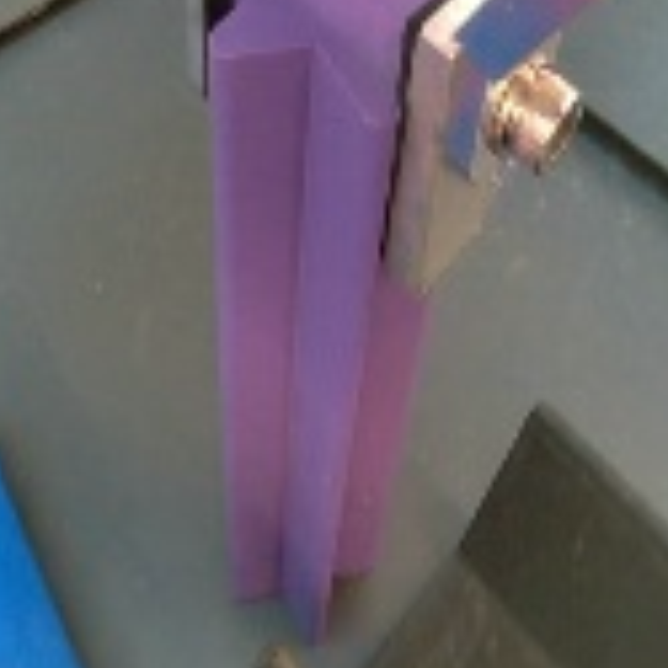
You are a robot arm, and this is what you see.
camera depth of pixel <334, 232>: 14.2 centimeters
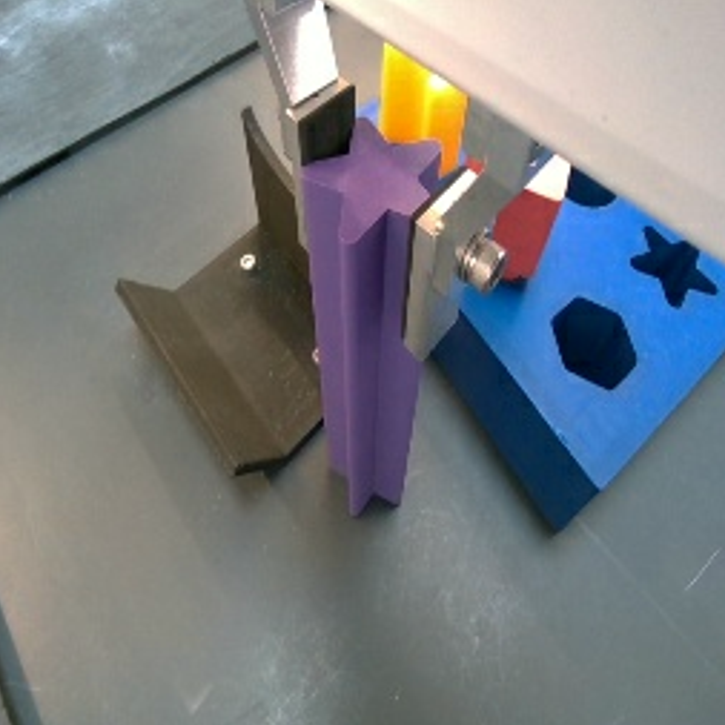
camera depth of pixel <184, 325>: 26.9 centimeters
